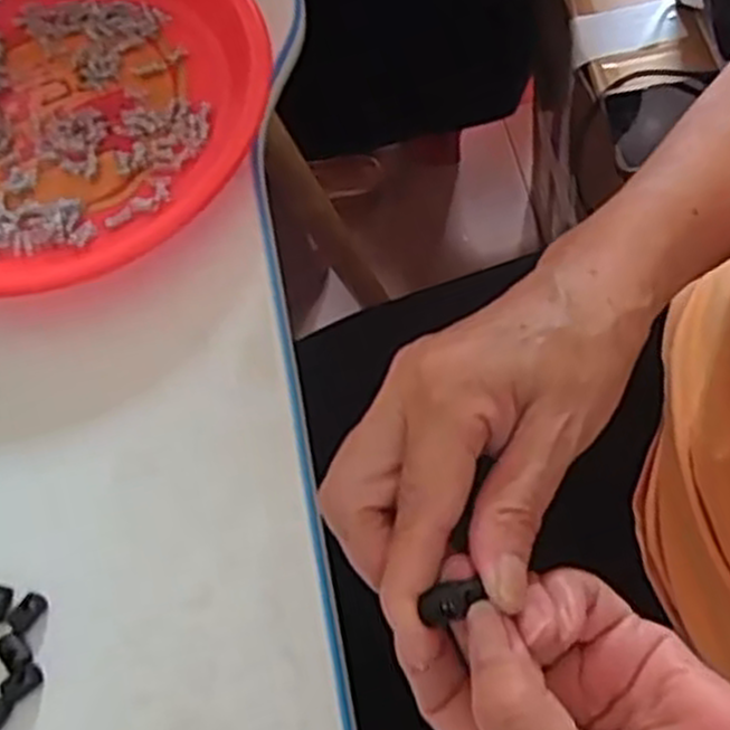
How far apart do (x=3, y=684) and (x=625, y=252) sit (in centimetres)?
30.8

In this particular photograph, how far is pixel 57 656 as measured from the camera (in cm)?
40.7

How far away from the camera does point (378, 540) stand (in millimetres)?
275

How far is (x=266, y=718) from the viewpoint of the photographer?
0.391m

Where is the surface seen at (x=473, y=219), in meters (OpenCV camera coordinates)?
(0.150, -0.200, 1.185)

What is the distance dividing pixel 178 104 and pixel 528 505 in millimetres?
323

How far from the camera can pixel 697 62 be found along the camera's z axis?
0.665m

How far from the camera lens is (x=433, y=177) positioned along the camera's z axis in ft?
3.979

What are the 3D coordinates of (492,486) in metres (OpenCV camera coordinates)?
(0.039, 0.035, 0.272)

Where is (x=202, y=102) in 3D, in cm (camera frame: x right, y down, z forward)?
(-8.7, -14.5, 48.6)

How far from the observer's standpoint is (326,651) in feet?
1.309

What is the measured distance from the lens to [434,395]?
0.869 ft

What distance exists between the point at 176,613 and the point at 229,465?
0.064m

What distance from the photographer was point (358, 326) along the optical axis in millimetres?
567

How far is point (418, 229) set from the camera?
1.195m
